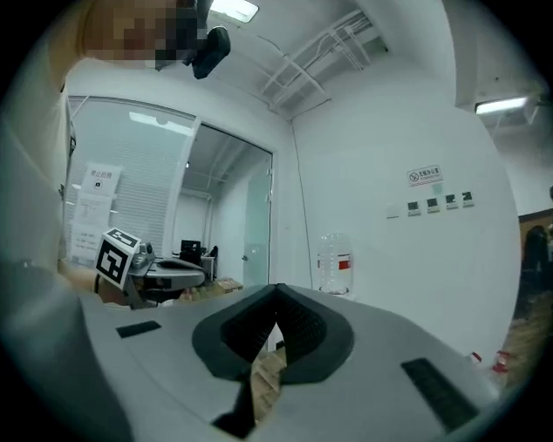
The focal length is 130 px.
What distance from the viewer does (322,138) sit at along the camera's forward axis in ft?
4.355

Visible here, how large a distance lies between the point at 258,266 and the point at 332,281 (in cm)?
91.4

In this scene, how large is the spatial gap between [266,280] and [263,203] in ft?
2.844

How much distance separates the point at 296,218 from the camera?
149.3 cm

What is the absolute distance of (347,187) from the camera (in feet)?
3.506

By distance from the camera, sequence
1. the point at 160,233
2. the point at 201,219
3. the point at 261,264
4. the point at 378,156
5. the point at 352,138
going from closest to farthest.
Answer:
1. the point at 160,233
2. the point at 378,156
3. the point at 352,138
4. the point at 261,264
5. the point at 201,219

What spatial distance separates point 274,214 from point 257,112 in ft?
4.598

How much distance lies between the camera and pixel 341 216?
108.6 cm

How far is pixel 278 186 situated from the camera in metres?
1.498

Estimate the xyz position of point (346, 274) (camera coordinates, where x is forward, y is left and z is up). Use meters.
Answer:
(0.843, -0.502, -0.381)

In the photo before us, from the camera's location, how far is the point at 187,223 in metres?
3.855

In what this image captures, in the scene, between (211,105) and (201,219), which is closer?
(211,105)

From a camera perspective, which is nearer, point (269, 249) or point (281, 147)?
point (269, 249)

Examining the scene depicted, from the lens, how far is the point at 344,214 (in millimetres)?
1065

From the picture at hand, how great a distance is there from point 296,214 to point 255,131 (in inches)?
43.76

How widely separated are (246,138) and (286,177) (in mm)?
659

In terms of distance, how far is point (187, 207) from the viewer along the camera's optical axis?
154.76 inches

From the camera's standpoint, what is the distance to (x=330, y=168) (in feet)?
4.019

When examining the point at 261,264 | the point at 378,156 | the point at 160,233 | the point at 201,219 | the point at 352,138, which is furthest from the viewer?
the point at 201,219

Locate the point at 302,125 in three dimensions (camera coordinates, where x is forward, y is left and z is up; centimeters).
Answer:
(160.3, -36.2, 133.8)

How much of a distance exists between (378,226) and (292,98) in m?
2.306

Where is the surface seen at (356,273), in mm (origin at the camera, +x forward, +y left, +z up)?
(917, -634, -417)

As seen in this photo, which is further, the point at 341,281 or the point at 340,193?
the point at 340,193
